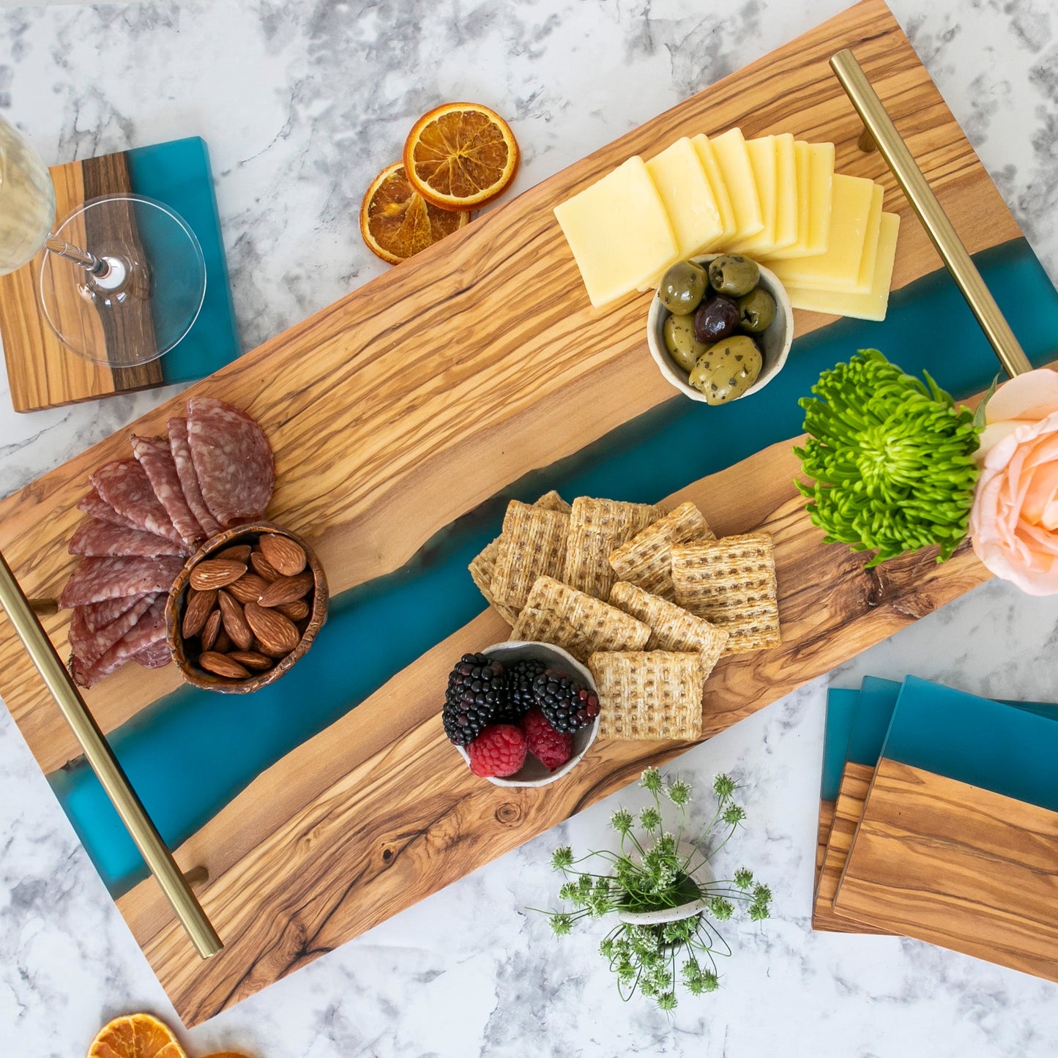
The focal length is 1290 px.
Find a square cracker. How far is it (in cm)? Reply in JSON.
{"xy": [577, 621], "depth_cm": 55.9}
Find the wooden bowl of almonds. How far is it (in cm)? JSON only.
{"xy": [245, 608], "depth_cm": 54.7}
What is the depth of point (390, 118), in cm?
64.2
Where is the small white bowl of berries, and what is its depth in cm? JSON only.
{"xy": [520, 712], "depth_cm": 53.2}
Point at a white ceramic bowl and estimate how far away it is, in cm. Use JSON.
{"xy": [580, 735], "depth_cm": 53.7}
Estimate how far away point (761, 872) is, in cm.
61.5
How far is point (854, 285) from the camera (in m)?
0.56
